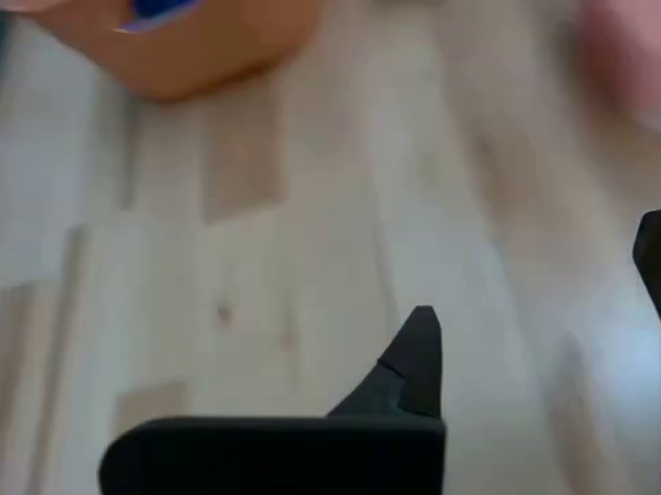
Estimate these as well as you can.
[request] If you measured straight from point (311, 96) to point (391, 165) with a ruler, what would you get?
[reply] It comes to 6.9 cm.
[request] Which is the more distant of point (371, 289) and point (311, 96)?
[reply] Point (311, 96) is deeper.
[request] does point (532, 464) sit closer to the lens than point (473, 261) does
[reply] Yes
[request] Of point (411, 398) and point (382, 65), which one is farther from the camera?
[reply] My answer is point (382, 65).
